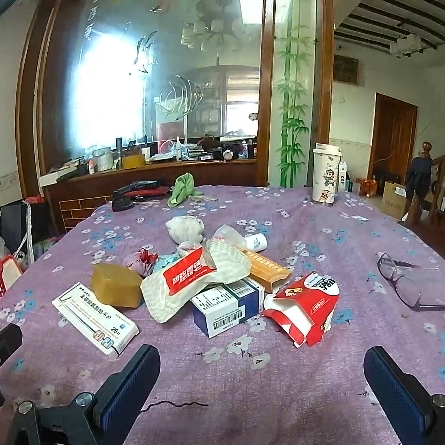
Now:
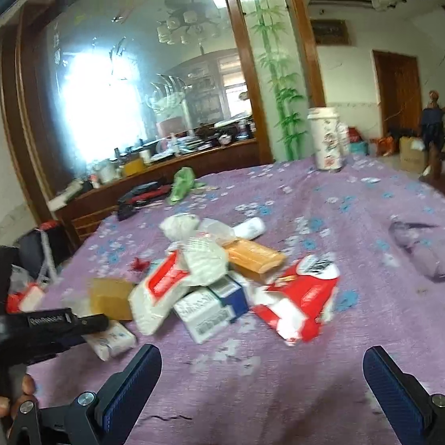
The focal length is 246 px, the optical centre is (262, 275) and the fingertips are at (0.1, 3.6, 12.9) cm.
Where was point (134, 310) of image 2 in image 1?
[146, 298]
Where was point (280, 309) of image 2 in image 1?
[291, 314]
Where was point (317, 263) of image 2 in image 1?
[323, 280]
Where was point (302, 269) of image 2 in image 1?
[309, 284]
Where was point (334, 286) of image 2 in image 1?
[336, 302]
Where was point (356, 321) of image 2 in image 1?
[352, 333]
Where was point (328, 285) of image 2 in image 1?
[332, 300]
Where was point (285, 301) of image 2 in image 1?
[294, 309]
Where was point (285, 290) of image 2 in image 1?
[296, 299]
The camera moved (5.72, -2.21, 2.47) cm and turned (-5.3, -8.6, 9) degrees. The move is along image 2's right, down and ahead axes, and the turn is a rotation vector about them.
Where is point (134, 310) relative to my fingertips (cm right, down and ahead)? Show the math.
Same point in image 1: (146, 298)
Lens distortion: too large to triangulate
Estimated depth ≈ 25.3 cm
Right of the camera ≈ -14.7 cm
Down from the camera ≈ 4.0 cm
Offset = (right, down, depth) − fingertips = (-14.7, 4.0, 25.3) − (0.1, 3.6, 12.9) = (-14.8, 0.4, 12.4) cm
Between the fingers? no
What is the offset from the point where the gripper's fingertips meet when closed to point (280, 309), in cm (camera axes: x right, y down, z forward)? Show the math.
Same point in image 1: (291, 314)
Lens distortion: small
Without the rotation = (291, 314) rotated by (5.3, 8.6, -9) degrees = (333, 284)
Parallax in x = 333 − 280 = 53 px
Pixels from centre = 333 − 262 = 71 px
Depth = (focal length × move right − pixels from centre × move ahead) ÷ parallax = (246 × 5.72 − 71 × 2.47) ÷ 53 = (1407.12 − 175.37) ÷ 53 = 1231.75 ÷ 53 = 23.2 cm
Right of the camera = (x − centre x) × depth ÷ focal length = (280 − 262) × 23.2 ÷ 246 = 1.7 cm
Down from the camera = (y − centre y) × depth ÷ focal length = (309 − 275) × 23.2 ÷ 246 = 3.2 cm
Offset = (right, down, depth) − fingertips = (1.7, 3.2, 23.2) − (0.1, 3.6, 12.9) = (1.6, -0.4, 10.3) cm
Between the fingers? no
